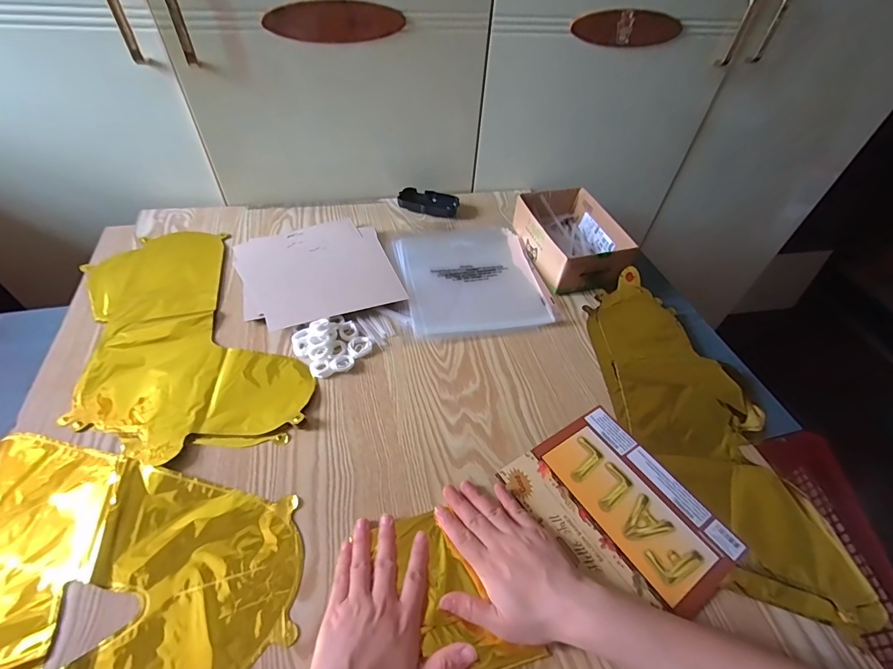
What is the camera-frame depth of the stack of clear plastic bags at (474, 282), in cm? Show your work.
Opposite edges: (408, 306), (548, 289)
Actual size across the view ~ 21.8 cm
Apparent size = sqrt((548 - 408)**2 + (306 - 289)**2) = 141 px
Focal length ~ 410 px
Distance from the camera = focal length * actual size / apparent size = 410 * 21.8 / 141 = 63.4 cm
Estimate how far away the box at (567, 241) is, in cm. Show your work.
Opposite edges: (522, 244), (637, 244)
Actual size across the view ~ 19.0 cm
Apparent size = 637 - 522 = 115 px
Distance from the camera = focal length * actual size / apparent size = 410 * 19.0 / 115 = 67.7 cm
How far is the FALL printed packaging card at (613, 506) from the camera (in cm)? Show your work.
Opposite edges: (544, 441), (709, 601)
Actual size across the view ~ 23.3 cm
Apparent size = sqrt((709 - 544)**2 + (601 - 441)**2) = 230 px
Distance from the camera = focal length * actual size / apparent size = 410 * 23.3 / 230 = 41.5 cm
